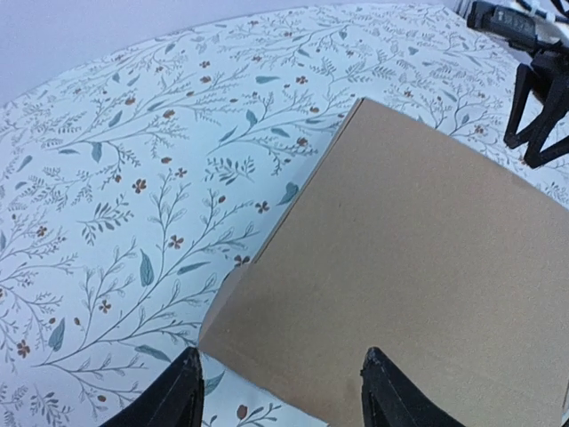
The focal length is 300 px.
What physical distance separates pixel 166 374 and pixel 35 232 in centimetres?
30.1

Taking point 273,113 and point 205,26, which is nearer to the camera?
point 273,113

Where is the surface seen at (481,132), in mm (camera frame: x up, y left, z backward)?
(100, -260, -328)

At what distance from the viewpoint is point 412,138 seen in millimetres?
228

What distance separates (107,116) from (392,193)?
0.354 meters

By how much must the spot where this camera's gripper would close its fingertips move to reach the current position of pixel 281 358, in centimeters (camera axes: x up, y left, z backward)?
(-2.8, 0.1, -5.6)

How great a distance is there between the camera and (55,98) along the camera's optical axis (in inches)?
14.75

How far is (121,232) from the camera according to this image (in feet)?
0.847

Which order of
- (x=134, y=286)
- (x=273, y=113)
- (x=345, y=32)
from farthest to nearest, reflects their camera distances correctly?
(x=345, y=32) → (x=273, y=113) → (x=134, y=286)

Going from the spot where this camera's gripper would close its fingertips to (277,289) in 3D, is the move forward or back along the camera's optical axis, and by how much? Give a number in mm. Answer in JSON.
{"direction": "forward", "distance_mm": 75}

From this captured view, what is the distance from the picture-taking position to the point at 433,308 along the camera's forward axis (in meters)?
0.162

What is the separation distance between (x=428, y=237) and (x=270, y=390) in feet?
0.446

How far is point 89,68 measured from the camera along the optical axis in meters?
0.409

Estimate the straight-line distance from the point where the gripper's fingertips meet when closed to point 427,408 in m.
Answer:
0.050

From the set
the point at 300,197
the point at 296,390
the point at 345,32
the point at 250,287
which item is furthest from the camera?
the point at 345,32

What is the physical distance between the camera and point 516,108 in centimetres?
20.5

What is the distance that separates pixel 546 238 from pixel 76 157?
1.617ft

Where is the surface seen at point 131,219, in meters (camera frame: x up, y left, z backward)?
(-0.010, 0.144, -0.266)

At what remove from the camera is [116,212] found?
10.61 inches

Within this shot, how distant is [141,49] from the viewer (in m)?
0.426

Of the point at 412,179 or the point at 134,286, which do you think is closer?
the point at 412,179

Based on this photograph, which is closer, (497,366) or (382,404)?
(382,404)

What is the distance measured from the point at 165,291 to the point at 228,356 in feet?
0.347

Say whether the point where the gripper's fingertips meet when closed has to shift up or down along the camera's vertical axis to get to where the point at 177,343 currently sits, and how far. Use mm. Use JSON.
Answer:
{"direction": "down", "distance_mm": 52}

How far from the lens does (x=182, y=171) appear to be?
29.3 cm

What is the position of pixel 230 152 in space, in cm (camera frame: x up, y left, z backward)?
(5.8, 5.2, -30.4)

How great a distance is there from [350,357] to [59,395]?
0.246 m
